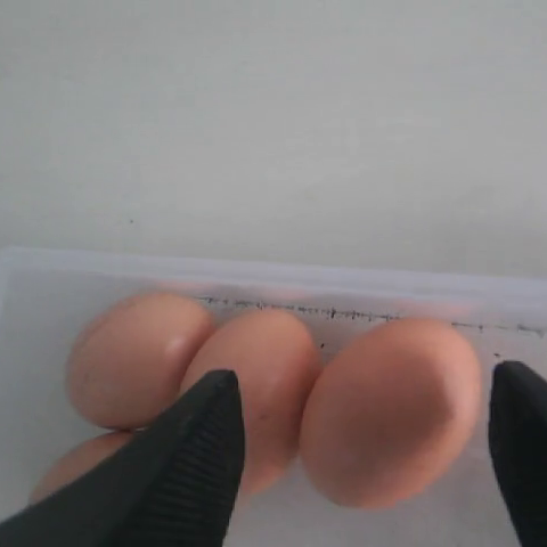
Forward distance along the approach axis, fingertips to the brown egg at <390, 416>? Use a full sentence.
Only counting the approach direction, the brown egg at <390, 416> is forward of the fingertip plane by 0.02 meters.
